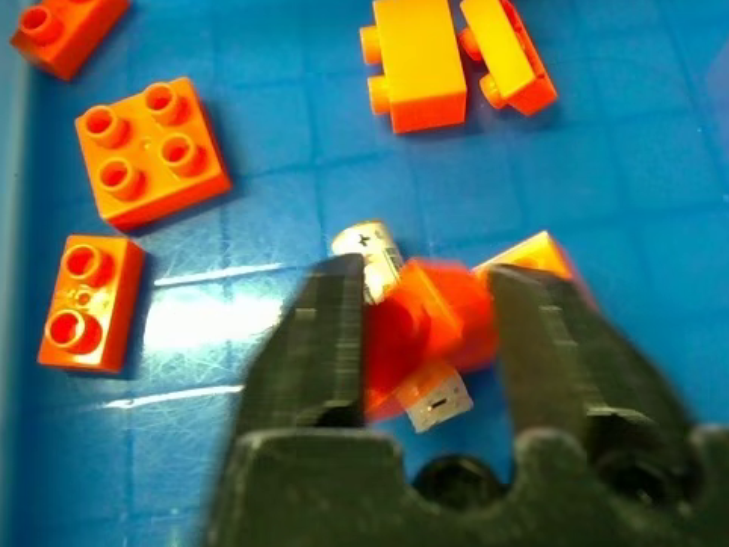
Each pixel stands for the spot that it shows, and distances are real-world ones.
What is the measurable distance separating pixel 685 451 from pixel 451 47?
0.11 metres

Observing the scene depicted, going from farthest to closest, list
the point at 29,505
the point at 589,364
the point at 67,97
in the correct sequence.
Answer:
1. the point at 67,97
2. the point at 29,505
3. the point at 589,364

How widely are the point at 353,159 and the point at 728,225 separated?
3.76 inches

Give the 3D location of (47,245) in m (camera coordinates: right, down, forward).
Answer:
(-0.081, -0.007, 0.155)

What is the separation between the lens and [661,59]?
0.16 meters

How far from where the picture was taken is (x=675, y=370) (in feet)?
0.44

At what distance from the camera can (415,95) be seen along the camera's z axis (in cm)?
14.4

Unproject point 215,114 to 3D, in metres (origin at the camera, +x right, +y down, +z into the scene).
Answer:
(-0.041, -0.044, 0.165)

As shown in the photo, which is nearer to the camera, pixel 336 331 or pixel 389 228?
pixel 336 331

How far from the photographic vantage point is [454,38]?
0.481 feet

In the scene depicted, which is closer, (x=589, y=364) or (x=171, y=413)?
(x=589, y=364)

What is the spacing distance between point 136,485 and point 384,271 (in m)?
0.07

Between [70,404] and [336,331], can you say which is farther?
[70,404]

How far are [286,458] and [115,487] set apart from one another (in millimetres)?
93

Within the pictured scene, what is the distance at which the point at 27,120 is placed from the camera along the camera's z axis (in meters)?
0.17

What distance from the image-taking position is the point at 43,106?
0.548 feet

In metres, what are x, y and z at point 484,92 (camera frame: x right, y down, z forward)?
(0.031, -0.046, 0.150)

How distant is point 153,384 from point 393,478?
9.9cm

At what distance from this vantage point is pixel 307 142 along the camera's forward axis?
6.31 inches

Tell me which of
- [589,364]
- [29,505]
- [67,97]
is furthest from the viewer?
[67,97]

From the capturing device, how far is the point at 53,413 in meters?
0.14

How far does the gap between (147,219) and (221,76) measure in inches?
1.86

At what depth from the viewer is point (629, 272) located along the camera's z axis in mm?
141
